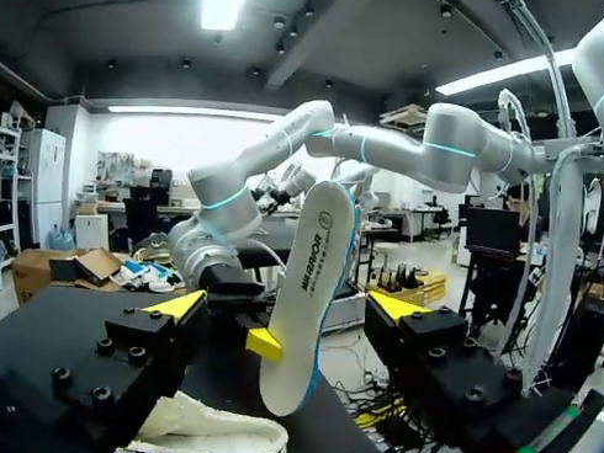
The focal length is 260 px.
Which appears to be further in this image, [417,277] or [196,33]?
[196,33]

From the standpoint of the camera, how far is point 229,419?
0.22 m

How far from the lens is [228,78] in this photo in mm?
4024

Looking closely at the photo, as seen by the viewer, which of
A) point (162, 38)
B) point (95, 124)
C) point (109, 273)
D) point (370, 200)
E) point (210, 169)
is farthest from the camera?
point (95, 124)

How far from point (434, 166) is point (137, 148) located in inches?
196.70

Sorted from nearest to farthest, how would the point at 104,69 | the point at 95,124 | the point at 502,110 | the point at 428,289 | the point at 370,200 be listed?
the point at 502,110 < the point at 370,200 < the point at 428,289 < the point at 104,69 < the point at 95,124

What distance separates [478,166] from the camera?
501 mm

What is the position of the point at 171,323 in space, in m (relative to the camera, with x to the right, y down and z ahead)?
(-0.044, 0.035, 0.078)

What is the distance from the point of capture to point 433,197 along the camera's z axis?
20.665 feet

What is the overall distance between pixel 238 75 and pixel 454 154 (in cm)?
470.1

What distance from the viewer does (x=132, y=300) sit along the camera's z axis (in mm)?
562

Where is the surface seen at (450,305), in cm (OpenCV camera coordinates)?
(151.0, 83.8, 226.3)

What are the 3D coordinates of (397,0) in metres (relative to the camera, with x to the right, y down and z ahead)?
(1.210, -2.653, 2.074)

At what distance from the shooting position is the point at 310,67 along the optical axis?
4055 millimetres

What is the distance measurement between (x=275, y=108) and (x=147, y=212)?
9.644ft

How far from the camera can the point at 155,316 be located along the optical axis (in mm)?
76

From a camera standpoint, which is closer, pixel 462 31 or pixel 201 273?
pixel 201 273

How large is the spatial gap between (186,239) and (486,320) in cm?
198.7

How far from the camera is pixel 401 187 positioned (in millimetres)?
5957

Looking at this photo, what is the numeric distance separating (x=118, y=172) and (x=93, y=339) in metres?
4.76

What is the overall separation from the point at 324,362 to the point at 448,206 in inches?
247.71

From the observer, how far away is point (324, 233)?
0.20 m

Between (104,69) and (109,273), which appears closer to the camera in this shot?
(109,273)
